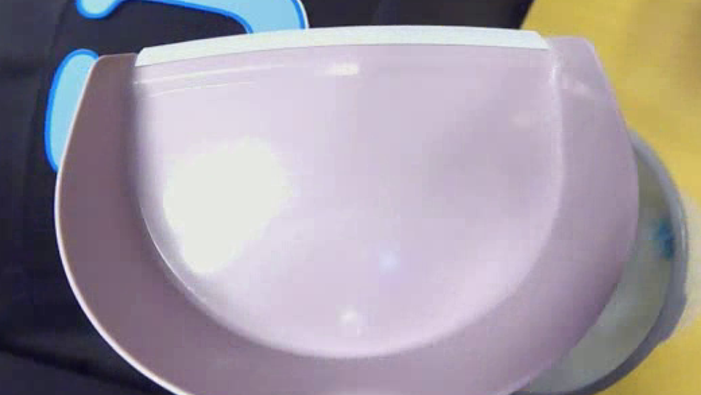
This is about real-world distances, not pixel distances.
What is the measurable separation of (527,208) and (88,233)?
0.496 feet

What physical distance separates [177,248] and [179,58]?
0.276 feet

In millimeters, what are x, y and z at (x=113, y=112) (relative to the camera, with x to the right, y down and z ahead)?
(-91, -38, 147)

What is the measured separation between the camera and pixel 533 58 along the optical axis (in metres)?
0.150

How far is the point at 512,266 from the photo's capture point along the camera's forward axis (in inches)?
5.47

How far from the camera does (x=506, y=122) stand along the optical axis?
0.150 metres

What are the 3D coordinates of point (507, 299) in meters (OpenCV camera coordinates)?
(0.053, 0.039, 0.134)

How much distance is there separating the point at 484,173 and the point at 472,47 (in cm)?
5.4

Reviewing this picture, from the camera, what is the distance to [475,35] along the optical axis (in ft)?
0.491

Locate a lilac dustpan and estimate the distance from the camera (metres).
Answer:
(348, 194), 0.151 metres

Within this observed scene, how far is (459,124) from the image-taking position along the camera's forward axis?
0.151m

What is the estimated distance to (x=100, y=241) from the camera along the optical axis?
127mm

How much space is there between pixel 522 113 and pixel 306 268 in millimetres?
102

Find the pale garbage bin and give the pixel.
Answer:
(661, 263)

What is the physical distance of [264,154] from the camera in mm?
152

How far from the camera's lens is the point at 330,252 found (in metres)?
0.148
